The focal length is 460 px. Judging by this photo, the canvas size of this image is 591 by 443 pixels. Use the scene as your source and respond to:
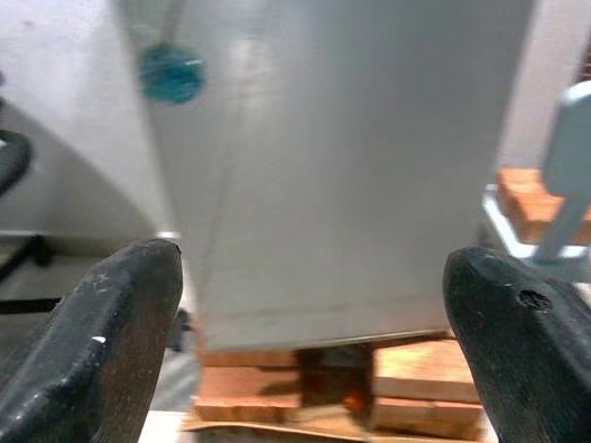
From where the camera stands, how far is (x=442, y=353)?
790 mm

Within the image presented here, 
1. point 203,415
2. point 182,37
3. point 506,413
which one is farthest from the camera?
point 203,415

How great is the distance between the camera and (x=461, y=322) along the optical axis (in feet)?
0.306

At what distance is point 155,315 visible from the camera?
78mm

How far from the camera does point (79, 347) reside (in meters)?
0.060

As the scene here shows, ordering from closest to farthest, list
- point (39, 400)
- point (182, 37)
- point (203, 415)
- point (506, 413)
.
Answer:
point (39, 400) < point (506, 413) < point (182, 37) < point (203, 415)

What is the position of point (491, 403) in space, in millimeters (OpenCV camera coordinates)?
(35, 33, 82)

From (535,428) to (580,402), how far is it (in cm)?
1.2

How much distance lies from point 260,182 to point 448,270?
46.4cm

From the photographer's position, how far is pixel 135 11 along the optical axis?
42.4 centimetres

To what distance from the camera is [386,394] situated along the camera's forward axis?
0.786 meters

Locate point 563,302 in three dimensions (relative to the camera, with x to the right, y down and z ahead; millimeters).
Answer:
(41, 13, 71)

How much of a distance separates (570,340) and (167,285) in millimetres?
68

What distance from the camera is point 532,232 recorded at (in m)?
0.887

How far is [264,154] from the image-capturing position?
21.15 inches

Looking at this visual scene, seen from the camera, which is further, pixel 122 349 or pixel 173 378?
pixel 173 378

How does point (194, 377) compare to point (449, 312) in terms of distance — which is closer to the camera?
point (449, 312)

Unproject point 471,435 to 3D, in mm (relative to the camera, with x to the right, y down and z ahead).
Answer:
(316, 385, 811)

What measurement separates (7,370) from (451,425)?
87.9 cm

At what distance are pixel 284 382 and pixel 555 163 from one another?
61.5cm

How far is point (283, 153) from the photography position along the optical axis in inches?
21.23

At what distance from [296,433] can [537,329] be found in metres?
0.913

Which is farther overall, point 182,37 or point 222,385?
point 222,385
